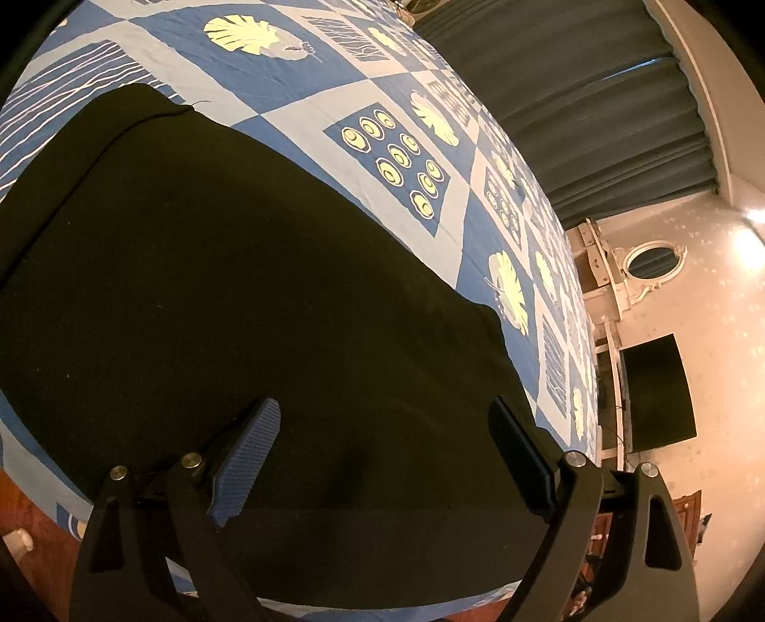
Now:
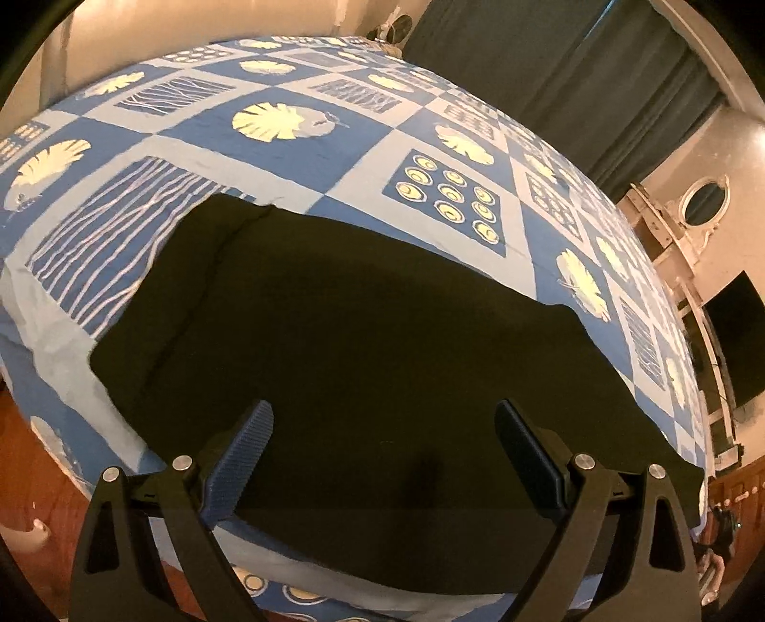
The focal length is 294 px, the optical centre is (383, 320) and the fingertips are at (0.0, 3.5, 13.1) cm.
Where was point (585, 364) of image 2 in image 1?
[494, 372]
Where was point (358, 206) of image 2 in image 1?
[291, 136]
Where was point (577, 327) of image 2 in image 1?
[496, 333]
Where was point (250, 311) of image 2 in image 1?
[115, 214]
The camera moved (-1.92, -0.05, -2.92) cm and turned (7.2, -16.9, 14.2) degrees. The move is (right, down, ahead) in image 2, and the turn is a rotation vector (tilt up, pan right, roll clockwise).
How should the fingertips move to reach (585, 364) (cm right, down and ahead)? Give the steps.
Same point in image 1: (494, 372)
Lens distortion: too large to triangulate
Depth ≈ 20.3 cm
Right of the camera ≈ 17.0 cm
Down from the camera ≈ 3.7 cm
Offset = (right, down, depth) − fingertips = (17.0, 3.7, 20.3) − (0.0, 3.5, 13.1) = (17.0, 0.2, 7.2) cm
Between the fingers? no
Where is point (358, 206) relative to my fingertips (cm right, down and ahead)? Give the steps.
Same point in image 1: (291, 136)
Lens distortion: too large to triangulate
Depth ≈ 24.6 cm
Right of the camera ≈ -2.2 cm
Down from the camera ≈ -10.0 cm
Offset = (right, down, depth) − fingertips = (-2.2, -10.0, 24.6) − (0.0, 3.5, 13.1) = (-2.2, -13.5, 11.5) cm
Between the fingers? no
